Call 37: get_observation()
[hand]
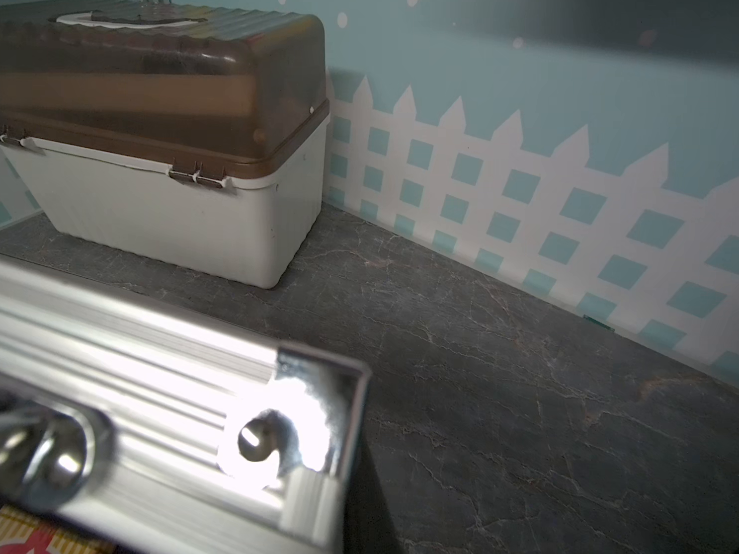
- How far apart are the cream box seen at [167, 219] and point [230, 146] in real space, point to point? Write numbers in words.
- twelve centimetres
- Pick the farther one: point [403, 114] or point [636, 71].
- point [403, 114]
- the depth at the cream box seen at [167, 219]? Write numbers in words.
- thirty-two centimetres
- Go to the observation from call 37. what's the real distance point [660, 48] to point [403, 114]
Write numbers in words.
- twenty-three centimetres
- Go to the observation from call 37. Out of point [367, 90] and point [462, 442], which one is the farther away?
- point [367, 90]
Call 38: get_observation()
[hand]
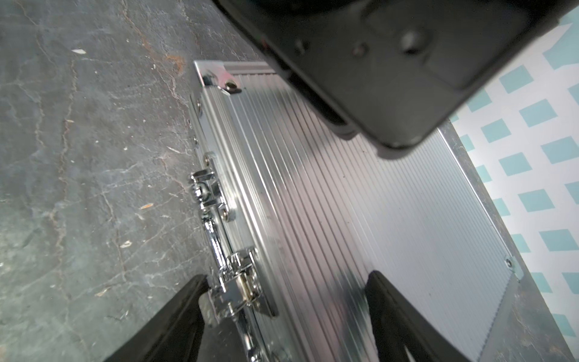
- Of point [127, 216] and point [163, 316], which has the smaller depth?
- point [163, 316]
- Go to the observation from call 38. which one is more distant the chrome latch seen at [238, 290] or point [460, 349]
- point [460, 349]
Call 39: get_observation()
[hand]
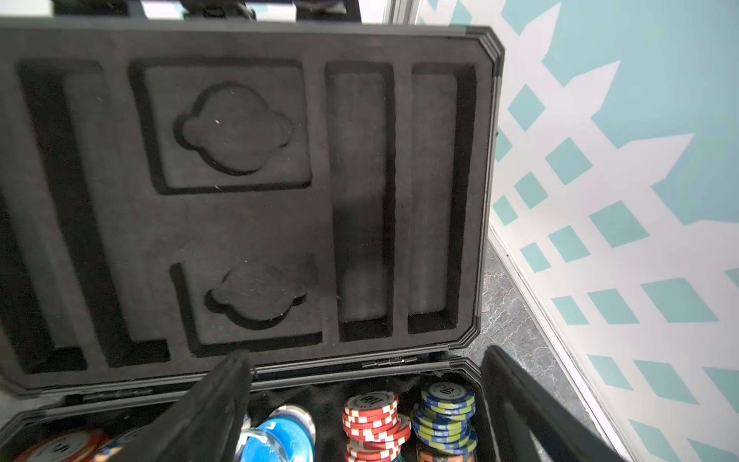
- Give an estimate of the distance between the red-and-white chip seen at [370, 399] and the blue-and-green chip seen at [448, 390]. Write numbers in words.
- six centimetres
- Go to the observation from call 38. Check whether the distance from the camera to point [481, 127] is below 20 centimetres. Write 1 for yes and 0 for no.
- 0
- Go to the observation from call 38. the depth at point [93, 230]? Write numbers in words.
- eleven centimetres
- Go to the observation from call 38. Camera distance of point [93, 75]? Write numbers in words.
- thirteen centimetres
